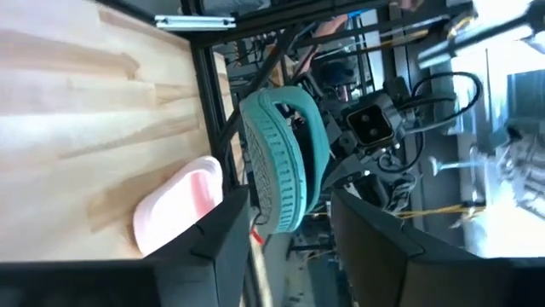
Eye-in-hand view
(1) Please report the distance between the lens and the spot at pixel column 473, row 263. (in meters)
Solution: 0.04
(2) Report the depth value at the spot at pixel column 160, row 45. (in meters)
Solution: 0.48
(3) Taking the spot at pixel column 507, row 184 as the reference, how far behind it is the spot at pixel column 466, row 186 in depth, in meters?
Solution: 0.69
(4) Need to know the nearer one: the spot at pixel column 31, row 66 or the spot at pixel column 451, row 171.
Solution: spot at pixel column 31, row 66
(5) Please report the distance between the lens and the spot at pixel column 483, row 165. (in meters)
Solution: 3.44
